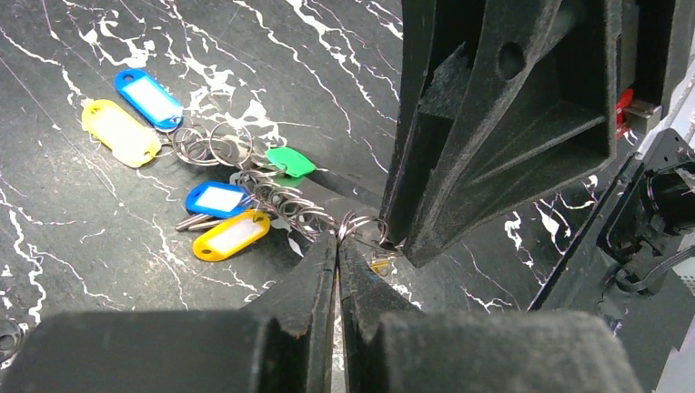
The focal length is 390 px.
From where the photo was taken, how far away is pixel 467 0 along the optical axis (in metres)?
0.123

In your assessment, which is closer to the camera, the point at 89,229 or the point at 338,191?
the point at 89,229

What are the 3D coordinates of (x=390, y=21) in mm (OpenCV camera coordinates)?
(38, -153, 343)

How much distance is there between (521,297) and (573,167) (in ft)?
0.639

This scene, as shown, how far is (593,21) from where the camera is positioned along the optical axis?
94 mm

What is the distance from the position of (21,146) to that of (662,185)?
500 mm

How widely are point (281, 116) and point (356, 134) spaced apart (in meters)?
0.057

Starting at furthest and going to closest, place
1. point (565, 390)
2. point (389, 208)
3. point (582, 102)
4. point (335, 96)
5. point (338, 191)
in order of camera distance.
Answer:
1. point (335, 96)
2. point (338, 191)
3. point (389, 208)
4. point (582, 102)
5. point (565, 390)

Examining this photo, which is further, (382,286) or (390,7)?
(390,7)

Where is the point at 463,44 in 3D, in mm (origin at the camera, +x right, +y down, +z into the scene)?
(38, -50, 129)

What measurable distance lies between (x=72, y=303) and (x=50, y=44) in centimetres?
15.8

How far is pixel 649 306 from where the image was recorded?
34.5 cm

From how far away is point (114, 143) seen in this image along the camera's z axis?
0.231 metres

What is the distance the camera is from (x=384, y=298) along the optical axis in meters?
0.087

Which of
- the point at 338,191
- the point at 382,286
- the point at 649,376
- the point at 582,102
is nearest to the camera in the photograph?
the point at 382,286

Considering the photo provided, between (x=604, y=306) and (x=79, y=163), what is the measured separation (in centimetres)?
40.3

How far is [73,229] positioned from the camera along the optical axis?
0.690ft

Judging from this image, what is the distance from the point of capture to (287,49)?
29.6cm

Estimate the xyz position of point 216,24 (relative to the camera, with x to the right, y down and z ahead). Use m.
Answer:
(-0.094, -0.125, 0.282)

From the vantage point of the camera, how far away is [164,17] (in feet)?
0.881

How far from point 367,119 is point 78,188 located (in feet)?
0.640

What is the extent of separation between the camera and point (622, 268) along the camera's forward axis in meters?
0.342
